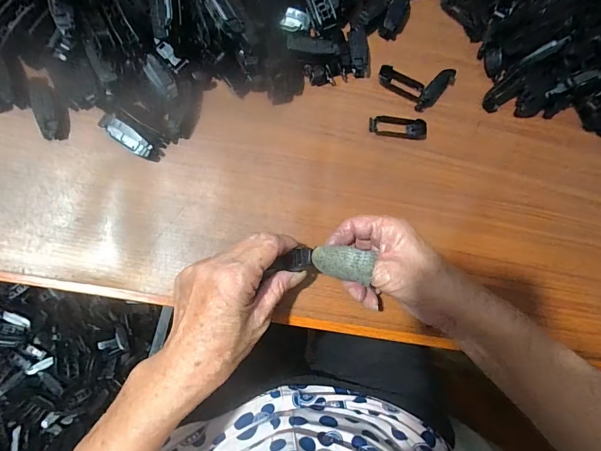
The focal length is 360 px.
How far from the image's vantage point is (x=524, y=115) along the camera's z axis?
0.39m

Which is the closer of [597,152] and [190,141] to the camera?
[190,141]

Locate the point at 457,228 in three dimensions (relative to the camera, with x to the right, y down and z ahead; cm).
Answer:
(15.7, 0.3, 36.4)

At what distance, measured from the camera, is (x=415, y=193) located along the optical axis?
1.189ft

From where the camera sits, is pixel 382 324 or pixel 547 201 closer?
pixel 382 324

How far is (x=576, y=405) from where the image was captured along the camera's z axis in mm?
246

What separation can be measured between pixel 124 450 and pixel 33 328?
592 millimetres

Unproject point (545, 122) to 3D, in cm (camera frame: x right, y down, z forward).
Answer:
(26.8, -11.3, 39.8)

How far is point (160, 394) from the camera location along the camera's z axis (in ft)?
0.78

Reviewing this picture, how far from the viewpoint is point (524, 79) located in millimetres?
377

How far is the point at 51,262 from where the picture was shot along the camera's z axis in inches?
11.88

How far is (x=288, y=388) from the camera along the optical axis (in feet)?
1.27

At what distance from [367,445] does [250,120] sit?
32.6cm

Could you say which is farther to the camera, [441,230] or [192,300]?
[441,230]

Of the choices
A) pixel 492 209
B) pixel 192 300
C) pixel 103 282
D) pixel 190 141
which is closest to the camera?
pixel 192 300

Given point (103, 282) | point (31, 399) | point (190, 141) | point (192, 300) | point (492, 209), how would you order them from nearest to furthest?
point (192, 300)
point (103, 282)
point (190, 141)
point (492, 209)
point (31, 399)

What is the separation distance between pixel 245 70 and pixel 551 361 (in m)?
0.34

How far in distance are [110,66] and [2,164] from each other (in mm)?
128

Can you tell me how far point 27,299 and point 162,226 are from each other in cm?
54.5

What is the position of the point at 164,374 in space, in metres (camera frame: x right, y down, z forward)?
(-0.090, 0.100, 0.242)

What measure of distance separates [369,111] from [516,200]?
184 mm

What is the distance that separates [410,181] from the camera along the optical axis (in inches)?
14.33

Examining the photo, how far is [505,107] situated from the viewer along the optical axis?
0.39m
